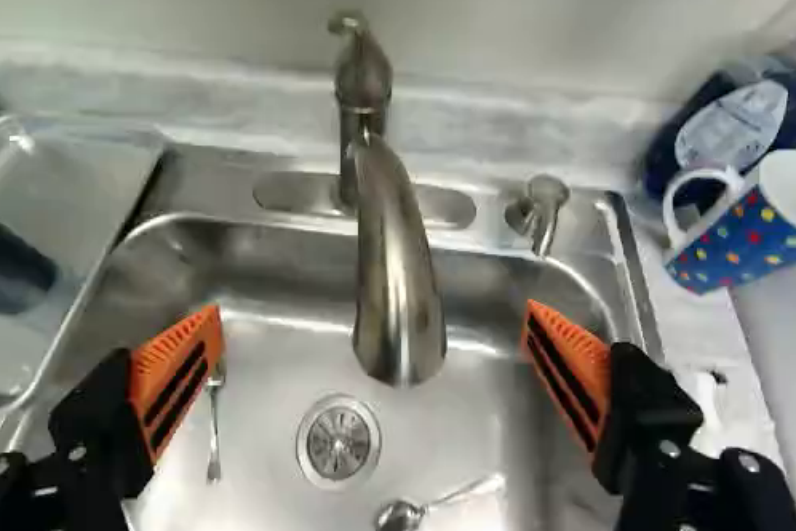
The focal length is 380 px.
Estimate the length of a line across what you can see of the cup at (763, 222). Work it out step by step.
Real span ≈ 8.6 cm
Edges: (750, 171), (775, 269)
Apparent span = √((775 − 750)² + (269 − 171)²) = 101 px
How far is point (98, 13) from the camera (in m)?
0.408
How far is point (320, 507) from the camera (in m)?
0.483
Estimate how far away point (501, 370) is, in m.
0.551
